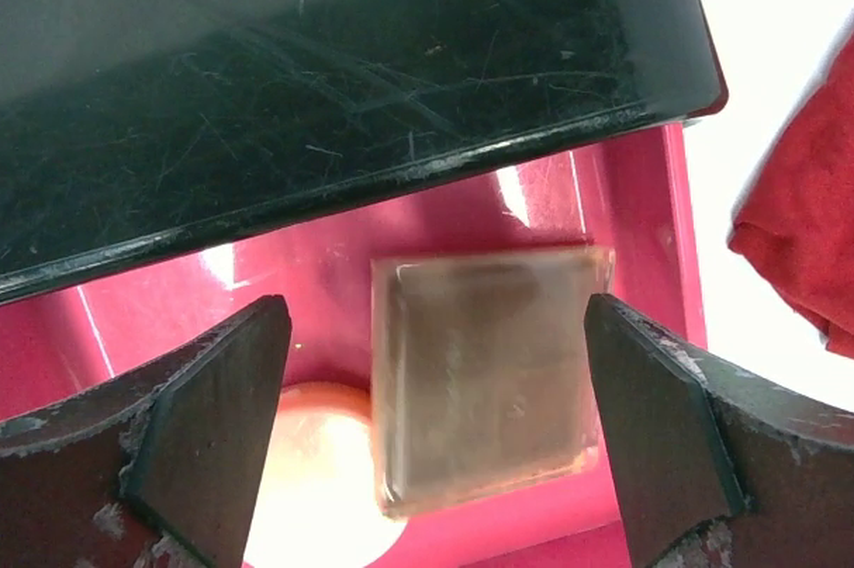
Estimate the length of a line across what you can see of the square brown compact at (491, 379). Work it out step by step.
Actual size ≈ 6.6 cm
Edges: (491, 253), (491, 495)
Apparent size = 495 - 253 = 242 px
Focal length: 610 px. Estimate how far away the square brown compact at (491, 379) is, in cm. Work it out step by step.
Distance from the camera = focal length * actual size / apparent size = 610 * 6.6 / 242 = 16.6 cm
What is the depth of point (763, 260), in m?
0.296
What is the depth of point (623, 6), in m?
0.118
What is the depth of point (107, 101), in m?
0.110
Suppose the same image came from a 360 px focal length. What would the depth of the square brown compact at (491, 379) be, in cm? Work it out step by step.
Distance from the camera = focal length * actual size / apparent size = 360 * 6.6 / 242 = 9.8 cm
